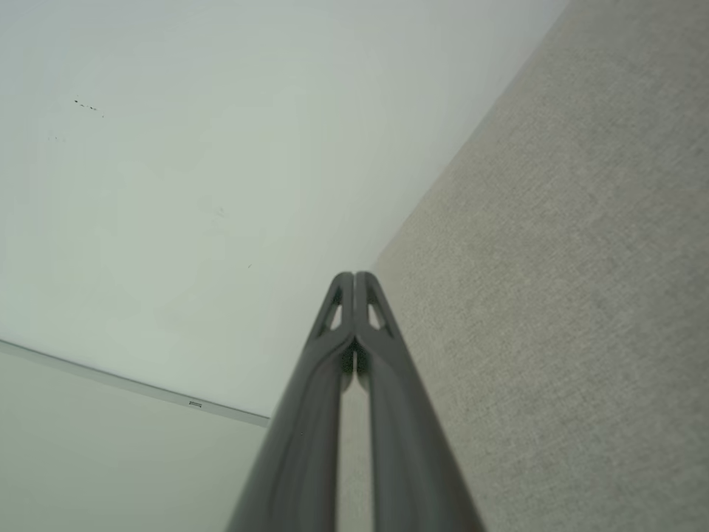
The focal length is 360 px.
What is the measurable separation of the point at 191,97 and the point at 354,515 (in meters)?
0.58

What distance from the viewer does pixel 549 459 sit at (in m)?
0.17

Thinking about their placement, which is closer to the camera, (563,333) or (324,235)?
(563,333)

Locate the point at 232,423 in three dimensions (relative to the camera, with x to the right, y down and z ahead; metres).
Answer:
(-0.358, 0.463, 1.050)

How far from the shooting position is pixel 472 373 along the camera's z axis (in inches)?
9.34

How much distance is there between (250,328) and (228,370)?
196mm

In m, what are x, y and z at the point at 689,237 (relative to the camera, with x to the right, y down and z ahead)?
(0.143, -0.012, 0.150)

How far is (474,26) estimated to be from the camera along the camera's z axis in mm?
478

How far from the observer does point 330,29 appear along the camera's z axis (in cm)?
49.0

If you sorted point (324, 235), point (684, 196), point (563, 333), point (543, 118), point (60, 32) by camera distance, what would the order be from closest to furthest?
point (684, 196) < point (563, 333) < point (543, 118) < point (60, 32) < point (324, 235)

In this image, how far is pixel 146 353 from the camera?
0.92 m

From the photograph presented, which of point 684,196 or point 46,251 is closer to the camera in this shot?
point 684,196

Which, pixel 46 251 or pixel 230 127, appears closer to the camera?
pixel 230 127

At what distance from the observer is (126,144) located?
1.855 ft

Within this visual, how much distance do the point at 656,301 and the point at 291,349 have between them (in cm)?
83.6

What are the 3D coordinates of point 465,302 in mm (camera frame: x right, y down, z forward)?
(83, 27, 270)

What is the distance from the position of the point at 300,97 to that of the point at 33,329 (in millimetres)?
867

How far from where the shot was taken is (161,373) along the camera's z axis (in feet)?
3.21

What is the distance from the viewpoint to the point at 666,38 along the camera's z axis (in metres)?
0.19

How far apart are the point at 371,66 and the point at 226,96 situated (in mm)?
225

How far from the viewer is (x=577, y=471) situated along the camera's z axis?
158mm

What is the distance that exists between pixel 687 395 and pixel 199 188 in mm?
677

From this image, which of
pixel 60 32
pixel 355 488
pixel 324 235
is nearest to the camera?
pixel 355 488
